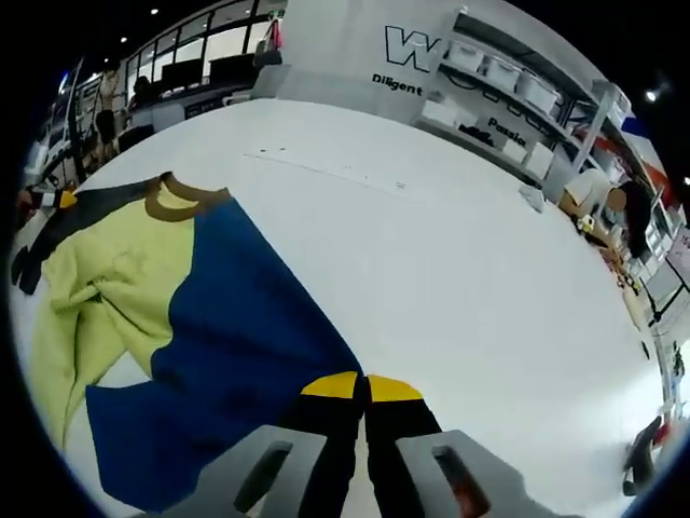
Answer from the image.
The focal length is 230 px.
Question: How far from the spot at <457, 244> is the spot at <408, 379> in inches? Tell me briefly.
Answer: Approximately 6.8 inches.

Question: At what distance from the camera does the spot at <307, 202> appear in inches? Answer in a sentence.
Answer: The depth is 9.3 inches.

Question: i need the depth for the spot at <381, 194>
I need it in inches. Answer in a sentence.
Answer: It's about 11.1 inches away.

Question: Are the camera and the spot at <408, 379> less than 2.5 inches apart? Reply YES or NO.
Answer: NO.

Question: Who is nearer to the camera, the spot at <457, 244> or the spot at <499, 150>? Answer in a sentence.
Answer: That would be the spot at <457, 244>.

